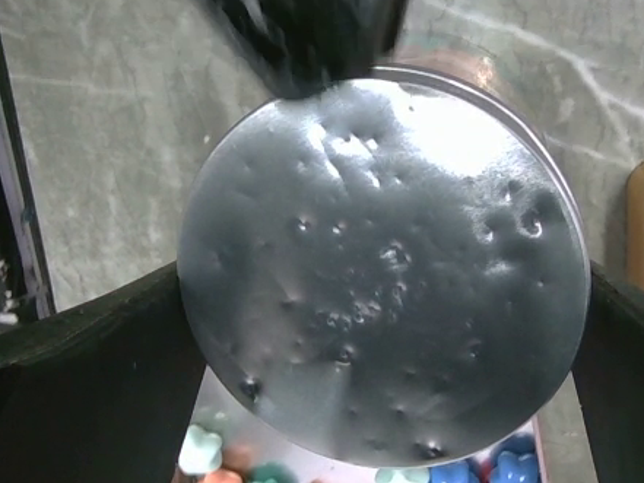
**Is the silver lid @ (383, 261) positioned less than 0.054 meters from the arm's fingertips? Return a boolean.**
true

